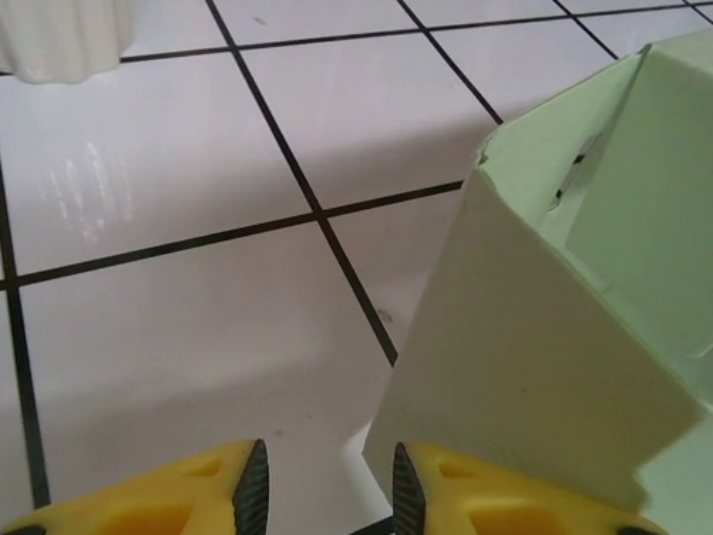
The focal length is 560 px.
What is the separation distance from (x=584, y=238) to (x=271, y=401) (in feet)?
0.298

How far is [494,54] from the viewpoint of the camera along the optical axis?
11.19 inches

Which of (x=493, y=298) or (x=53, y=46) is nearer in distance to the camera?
(x=493, y=298)

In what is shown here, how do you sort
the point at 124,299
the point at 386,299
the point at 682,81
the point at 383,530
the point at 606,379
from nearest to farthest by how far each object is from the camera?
the point at 606,379 < the point at 682,81 < the point at 383,530 < the point at 124,299 < the point at 386,299

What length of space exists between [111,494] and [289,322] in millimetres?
102

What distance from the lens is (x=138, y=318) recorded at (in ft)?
0.529

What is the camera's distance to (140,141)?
20.1cm

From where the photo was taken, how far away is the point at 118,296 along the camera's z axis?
0.164 meters

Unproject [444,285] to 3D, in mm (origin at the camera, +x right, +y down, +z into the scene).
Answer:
(14, 3, 90)

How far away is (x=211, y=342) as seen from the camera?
0.162 m

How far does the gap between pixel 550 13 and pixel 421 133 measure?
0.146 m

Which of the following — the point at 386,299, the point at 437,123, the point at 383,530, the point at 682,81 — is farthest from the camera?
the point at 437,123

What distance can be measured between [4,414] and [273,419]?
0.069 m

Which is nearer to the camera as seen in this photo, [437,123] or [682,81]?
[682,81]

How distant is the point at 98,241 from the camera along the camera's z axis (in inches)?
6.82

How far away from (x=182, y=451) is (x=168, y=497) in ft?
0.255

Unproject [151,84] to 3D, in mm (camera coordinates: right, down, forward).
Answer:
(-82, -73, 220)

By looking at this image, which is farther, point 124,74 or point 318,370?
point 124,74

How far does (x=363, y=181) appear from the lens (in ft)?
0.698

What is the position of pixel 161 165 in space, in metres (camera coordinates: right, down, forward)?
(-0.070, -0.036, 0.197)

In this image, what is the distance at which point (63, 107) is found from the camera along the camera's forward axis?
20.3cm

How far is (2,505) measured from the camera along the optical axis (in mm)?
126

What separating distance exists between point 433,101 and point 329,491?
17.4 centimetres
